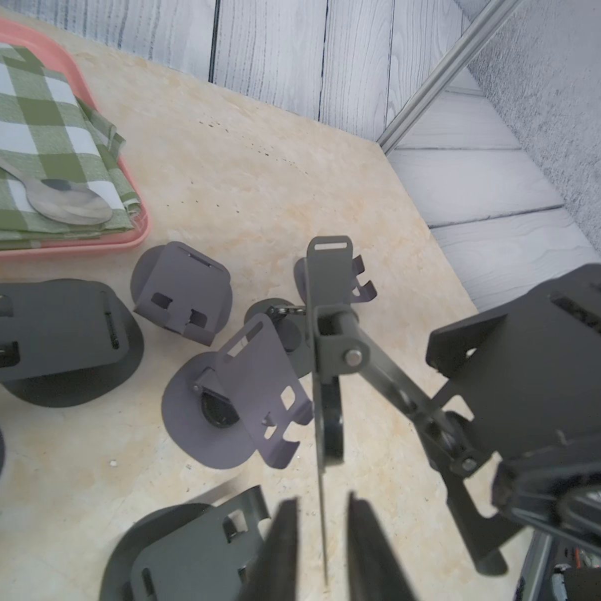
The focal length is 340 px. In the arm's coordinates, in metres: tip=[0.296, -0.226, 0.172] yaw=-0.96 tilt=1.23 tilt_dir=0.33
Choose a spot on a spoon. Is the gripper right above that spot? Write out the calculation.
Spoon: at (60, 199)
Spot straight below the gripper: (157, 552)
Error right in the image ≈ -0.121 m
Error up in the image ≈ 0.188 m
Image right, in the arm's axes = (cos(yaw), sin(yaw)) = (cos(-0.96), sin(-0.96)) = (0.574, -0.819)
Image up, in the arm's axes = (-sin(yaw), cos(yaw)) = (0.819, 0.574)
Move = error right × image right + error up × image up = -0.121 × (0.574, -0.819) + 0.188 × (0.819, 0.574) = (0.085, 0.207) m
Goal = tip + move = (0.296, -0.226) + (0.085, 0.207) = (0.381, -0.019) m
Length of the move = √(0.085² + 0.207²) = 0.224 m
Lined up (within 0.02 m)? 0.224 ≥ 0.02, so no
